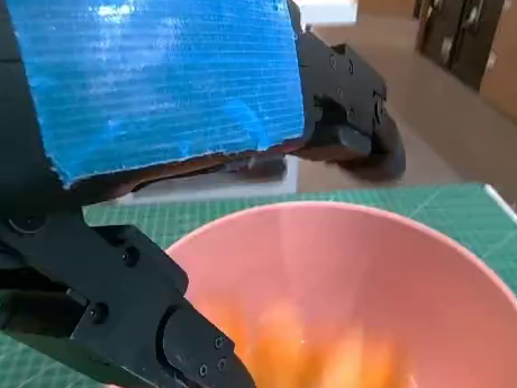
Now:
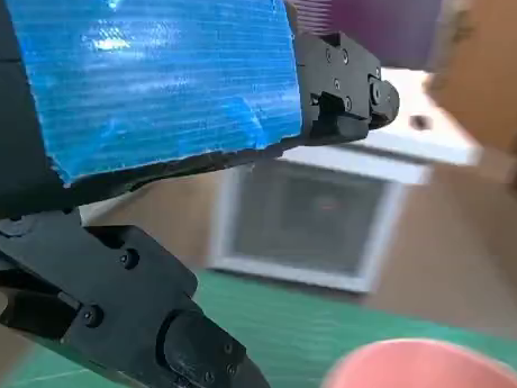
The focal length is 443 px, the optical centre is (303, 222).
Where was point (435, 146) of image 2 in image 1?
[310, 9]
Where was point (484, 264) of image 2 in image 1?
[404, 134]
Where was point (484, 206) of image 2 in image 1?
[393, 77]
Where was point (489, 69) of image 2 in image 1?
out of view
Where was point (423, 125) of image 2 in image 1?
out of view
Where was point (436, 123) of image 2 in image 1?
out of view
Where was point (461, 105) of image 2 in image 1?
out of view
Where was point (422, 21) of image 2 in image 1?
out of view
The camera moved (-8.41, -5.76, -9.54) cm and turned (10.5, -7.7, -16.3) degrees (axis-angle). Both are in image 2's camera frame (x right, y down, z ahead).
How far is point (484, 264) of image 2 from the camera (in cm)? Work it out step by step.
Same point in image 1: (404, 134)
Lens distortion: small
With the camera's turn undone = (404, 134) rotated by (-10.5, 7.7, 16.3) degrees = (477, 255)
Parallax in y = 255 - 264 = -9 px, too small to triangulate
Estimated depth ≈ 227.8 cm
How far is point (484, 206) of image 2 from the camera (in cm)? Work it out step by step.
Same point in image 1: (393, 77)
Lens distortion: small
With the camera's turn undone = (393, 77) rotated by (-10.5, 7.7, 16.3) degrees = (478, 197)
Parallax in y = 197 - 206 = -9 px, too small to triangulate
Estimated depth ≈ 299.9 cm
